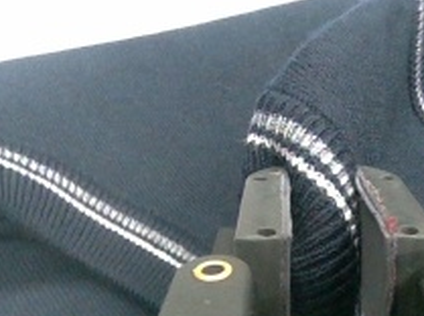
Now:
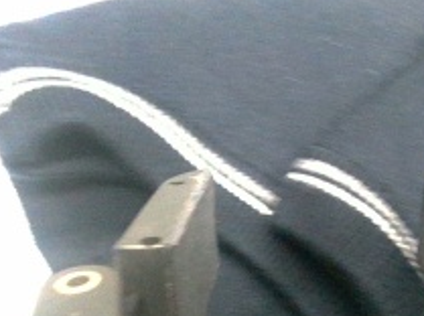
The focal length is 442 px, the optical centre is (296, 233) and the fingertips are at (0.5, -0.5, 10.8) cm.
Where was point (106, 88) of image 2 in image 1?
out of view
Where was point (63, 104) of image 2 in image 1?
out of view
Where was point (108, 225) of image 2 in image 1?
out of view
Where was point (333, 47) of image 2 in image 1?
[229, 92]
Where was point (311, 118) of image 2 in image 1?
[207, 161]
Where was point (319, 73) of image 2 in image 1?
[214, 117]
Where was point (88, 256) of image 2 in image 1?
out of view
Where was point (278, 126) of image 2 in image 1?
[173, 171]
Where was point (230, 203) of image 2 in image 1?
[124, 248]
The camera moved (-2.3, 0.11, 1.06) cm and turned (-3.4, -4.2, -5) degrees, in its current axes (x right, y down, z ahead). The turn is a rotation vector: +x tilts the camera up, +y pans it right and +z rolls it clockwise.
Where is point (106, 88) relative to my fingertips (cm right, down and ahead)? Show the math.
Match in image 1: out of view, so can't triangulate
Depth by eye ~ 14.0 cm
Right of the camera = (x - centre x) * depth / focal length = (106 - 296) * 14.0 / 442 = -6.0 cm
Down from the camera = (y - centre y) * depth / focal length = (88 - 233) * 14.0 / 442 = -4.6 cm
From the fingertips = (right, down, depth) - fingertips = (-6.0, -4.6, 14.0) - (0.5, -0.5, 10.8) = (-6.5, -4.1, 3.2) cm
Between the fingers? no
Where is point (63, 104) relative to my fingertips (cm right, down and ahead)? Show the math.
Match in image 1: out of view, so can't triangulate
Depth by eye ~ 13.1 cm
Right of the camera = (x - centre x) * depth / focal length = (63 - 296) * 13.1 / 442 = -6.9 cm
Down from the camera = (y - centre y) * depth / focal length = (104 - 233) * 13.1 / 442 = -3.8 cm
From the fingertips = (right, down, depth) - fingertips = (-6.9, -3.8, 13.1) - (0.5, -0.5, 10.8) = (-7.4, -3.3, 2.3) cm
Between the fingers? no
